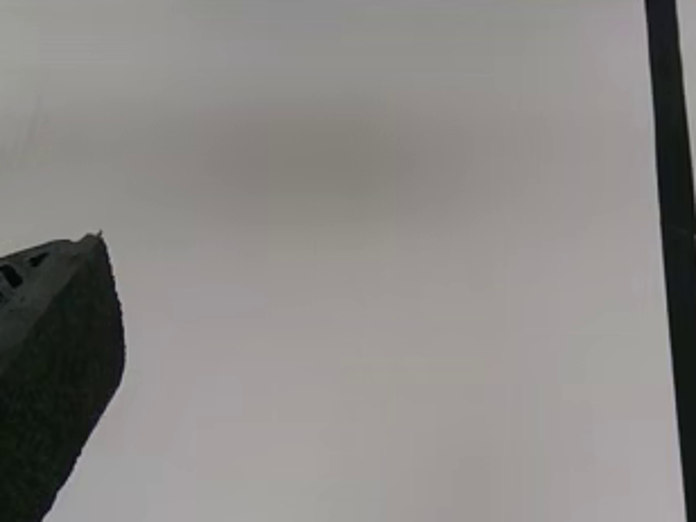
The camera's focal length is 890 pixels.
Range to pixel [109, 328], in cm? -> Approximately 11.8 centimetres.
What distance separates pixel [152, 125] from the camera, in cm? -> Roughly 52.0 centimetres from the viewpoint.
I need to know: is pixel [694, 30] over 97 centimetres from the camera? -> Nope
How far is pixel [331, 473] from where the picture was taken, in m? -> The depth is 0.435 metres.
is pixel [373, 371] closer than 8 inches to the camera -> Nope
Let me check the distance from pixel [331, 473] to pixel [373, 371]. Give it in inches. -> roughly 2.1 inches
